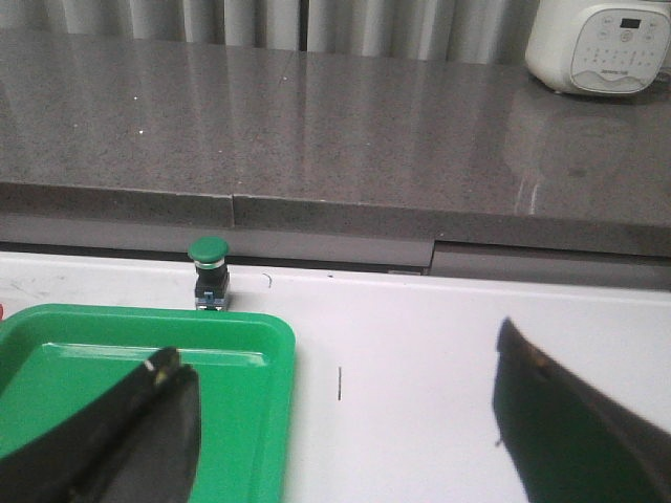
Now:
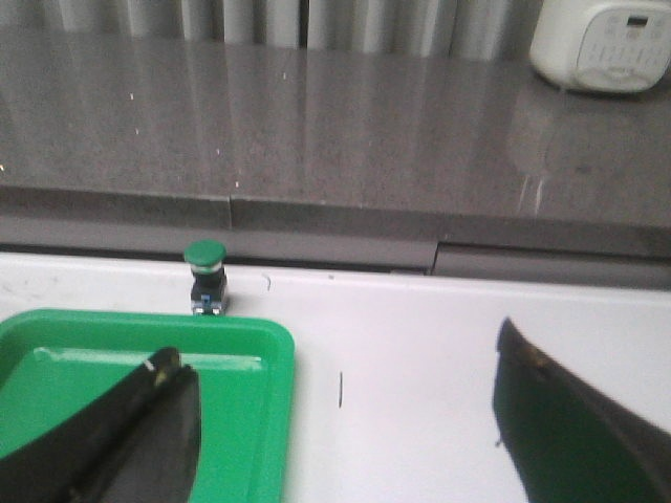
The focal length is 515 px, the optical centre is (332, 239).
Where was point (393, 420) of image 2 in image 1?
[391, 412]
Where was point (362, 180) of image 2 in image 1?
[361, 180]
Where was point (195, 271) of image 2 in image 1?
[198, 267]
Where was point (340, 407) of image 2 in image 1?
[339, 401]
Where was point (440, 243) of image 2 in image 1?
[437, 242]
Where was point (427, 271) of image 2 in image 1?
[424, 270]
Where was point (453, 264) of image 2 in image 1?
[450, 263]
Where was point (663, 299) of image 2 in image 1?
[654, 296]
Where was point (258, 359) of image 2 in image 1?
[259, 355]
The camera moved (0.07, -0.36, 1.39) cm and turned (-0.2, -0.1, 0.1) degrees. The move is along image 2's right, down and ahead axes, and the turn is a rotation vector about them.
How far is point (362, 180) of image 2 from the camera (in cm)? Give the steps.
Same point in image 1: (361, 180)
Lens distortion: small
Without the rotation = (361, 180) rotated by (0.2, 0.1, -0.1) degrees = (362, 178)
Disparity in y = 178 - 180 = -2 px, too small to triangulate
Depth ~ 58.8 cm
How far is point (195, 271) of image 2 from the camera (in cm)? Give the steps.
Same point in image 1: (198, 267)
Lens distortion: small
Without the rotation = (198, 267) rotated by (0.2, 0.1, -0.1) degrees = (199, 265)
Disparity in y = 265 - 271 = -6 px, too small to triangulate
Depth ~ 48.7 cm
